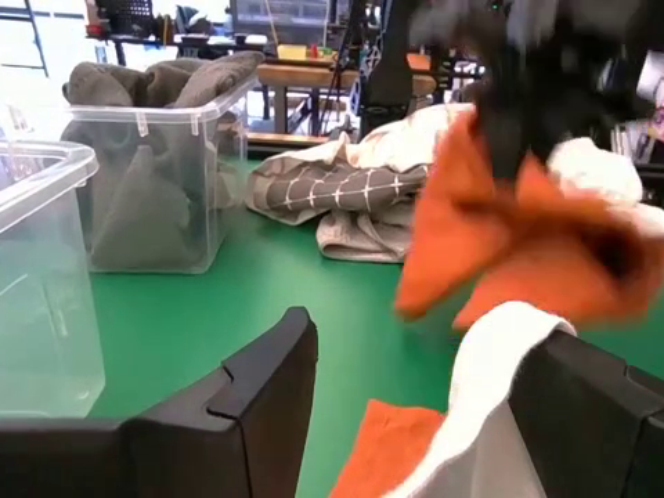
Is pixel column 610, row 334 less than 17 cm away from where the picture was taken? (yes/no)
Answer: no
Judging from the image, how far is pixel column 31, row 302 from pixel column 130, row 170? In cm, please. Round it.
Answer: approximately 19 cm
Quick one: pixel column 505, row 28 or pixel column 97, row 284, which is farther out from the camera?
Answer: pixel column 97, row 284
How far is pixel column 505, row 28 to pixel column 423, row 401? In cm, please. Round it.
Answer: approximately 24 cm
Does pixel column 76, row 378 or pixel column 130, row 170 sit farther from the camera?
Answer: pixel column 130, row 170
